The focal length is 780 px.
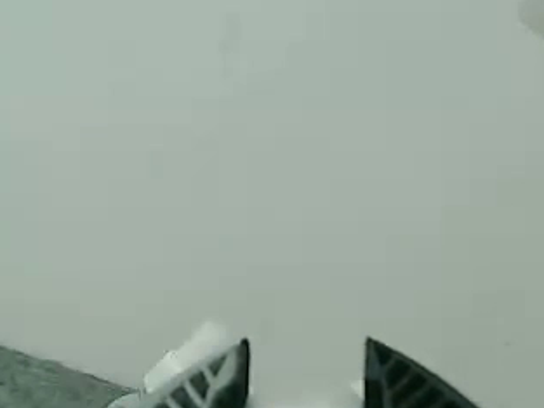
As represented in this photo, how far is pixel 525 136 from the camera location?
1.821 feet

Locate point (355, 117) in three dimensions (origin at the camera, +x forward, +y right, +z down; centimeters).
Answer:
(54.1, 5.8, -6.0)

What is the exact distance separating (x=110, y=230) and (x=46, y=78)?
0.349ft

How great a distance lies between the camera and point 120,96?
0.526 m

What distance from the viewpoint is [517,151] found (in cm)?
55.8

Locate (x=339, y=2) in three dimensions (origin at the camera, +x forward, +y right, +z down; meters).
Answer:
(0.519, 0.045, -0.132)

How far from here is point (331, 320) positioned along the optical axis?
58.3 cm

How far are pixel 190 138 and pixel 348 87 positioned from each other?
0.368 ft

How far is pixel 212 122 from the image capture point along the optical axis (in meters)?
0.535

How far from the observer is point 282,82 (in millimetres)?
531

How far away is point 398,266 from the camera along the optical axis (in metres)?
0.576

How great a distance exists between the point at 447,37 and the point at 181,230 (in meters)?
0.226

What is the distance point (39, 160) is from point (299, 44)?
0.187 metres

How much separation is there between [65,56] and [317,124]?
166mm

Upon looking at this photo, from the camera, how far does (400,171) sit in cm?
55.4

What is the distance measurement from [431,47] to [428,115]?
46 millimetres

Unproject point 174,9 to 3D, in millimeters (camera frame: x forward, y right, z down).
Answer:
(513, -61, -123)

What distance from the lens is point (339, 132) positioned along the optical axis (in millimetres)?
543
